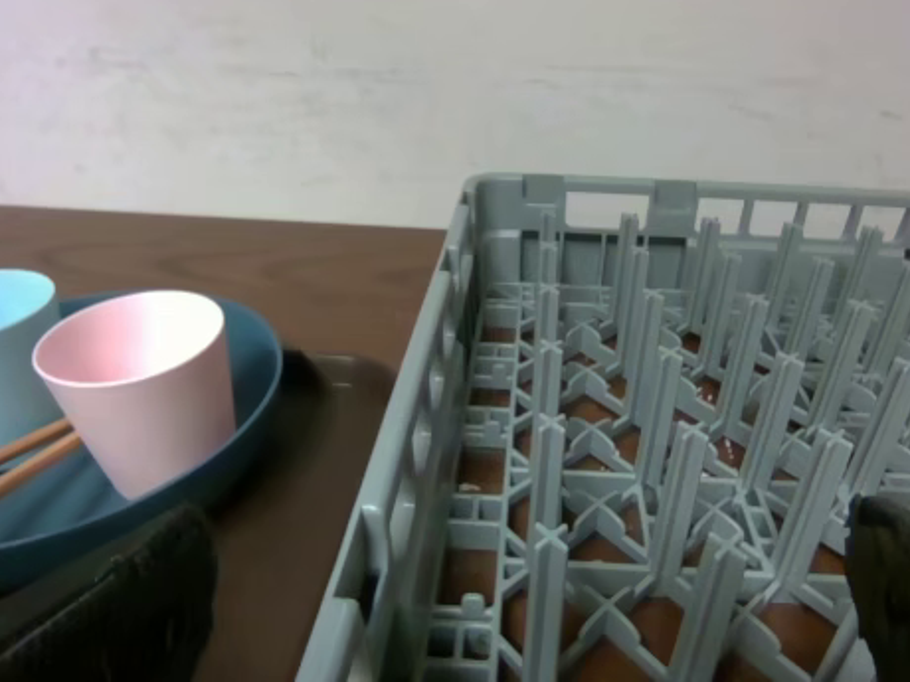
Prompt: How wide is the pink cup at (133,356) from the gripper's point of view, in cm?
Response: 7.3 cm

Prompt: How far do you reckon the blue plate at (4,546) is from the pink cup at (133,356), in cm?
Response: 10.2 cm

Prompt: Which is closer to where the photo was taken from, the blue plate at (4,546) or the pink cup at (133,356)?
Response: The blue plate

